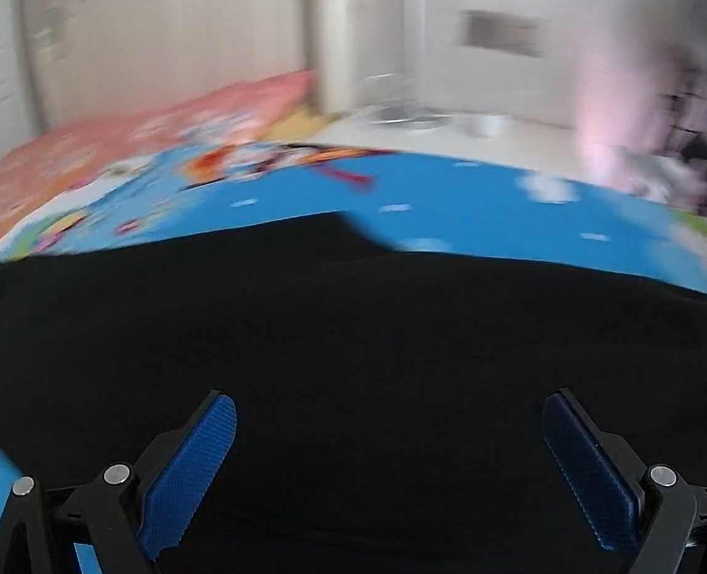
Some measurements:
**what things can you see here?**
there's a black piece of fabric, a blue printed cloth, a reddish-pink patterned cloth, two gripper fingers, and some blurry items on a pale surface at the back.

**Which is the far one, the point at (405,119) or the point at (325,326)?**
the point at (405,119)

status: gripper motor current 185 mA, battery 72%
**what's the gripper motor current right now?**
the gripper motor current is 185 mA.

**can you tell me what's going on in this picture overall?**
a gripper with two blue-padded fingers is held over a big piece of black fabric. the fabric lies on a bright blue cloth with colourful printed pictures, and there's a reddish-pink patterned cloth behind it. the background is pale and pretty blurry.

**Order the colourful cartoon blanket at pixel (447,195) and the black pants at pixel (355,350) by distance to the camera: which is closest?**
the black pants

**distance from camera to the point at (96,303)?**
28.8 cm

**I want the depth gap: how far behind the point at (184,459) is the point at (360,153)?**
41.5 cm

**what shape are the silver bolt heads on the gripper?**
they're round.

